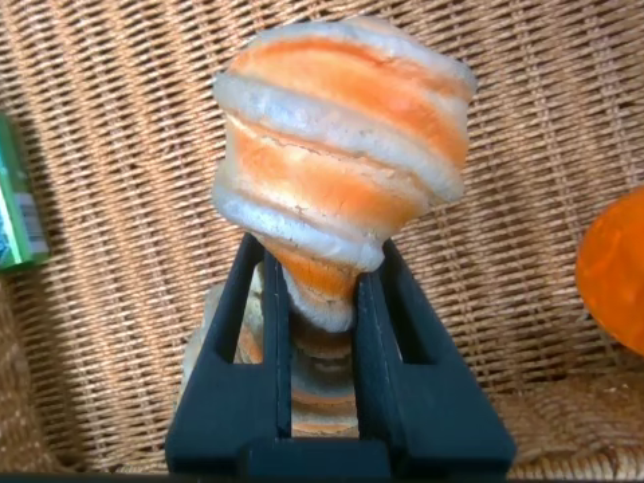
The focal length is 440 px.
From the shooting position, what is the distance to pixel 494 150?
217 millimetres

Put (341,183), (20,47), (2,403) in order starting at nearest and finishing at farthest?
(341,183), (2,403), (20,47)

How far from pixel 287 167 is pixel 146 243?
16.8 centimetres

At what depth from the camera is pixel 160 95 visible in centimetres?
22.3

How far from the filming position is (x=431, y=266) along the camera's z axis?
0.719 feet

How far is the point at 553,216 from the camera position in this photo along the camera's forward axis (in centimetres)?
21.6

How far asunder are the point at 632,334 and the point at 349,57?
15.2cm

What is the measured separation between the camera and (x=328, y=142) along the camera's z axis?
81 mm

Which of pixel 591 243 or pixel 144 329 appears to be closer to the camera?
pixel 591 243

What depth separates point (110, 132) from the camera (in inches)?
8.88

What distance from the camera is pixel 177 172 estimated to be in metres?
0.224

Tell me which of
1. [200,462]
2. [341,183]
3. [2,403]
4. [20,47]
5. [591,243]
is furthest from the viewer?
[20,47]

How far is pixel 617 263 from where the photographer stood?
6.47 inches

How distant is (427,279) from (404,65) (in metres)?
0.150

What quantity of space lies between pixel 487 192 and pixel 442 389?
0.164 metres

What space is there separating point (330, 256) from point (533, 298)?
0.165 metres

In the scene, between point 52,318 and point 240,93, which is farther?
point 52,318

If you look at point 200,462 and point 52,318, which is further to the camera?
point 52,318

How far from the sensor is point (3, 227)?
0.209 m

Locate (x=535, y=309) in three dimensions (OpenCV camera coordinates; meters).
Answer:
(0.101, 0.032, 0.216)

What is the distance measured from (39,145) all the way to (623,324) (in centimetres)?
28.5

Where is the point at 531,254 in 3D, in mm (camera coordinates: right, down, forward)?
(99, 6, 216)

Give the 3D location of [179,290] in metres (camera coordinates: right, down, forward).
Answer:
(-0.076, 0.026, 0.227)
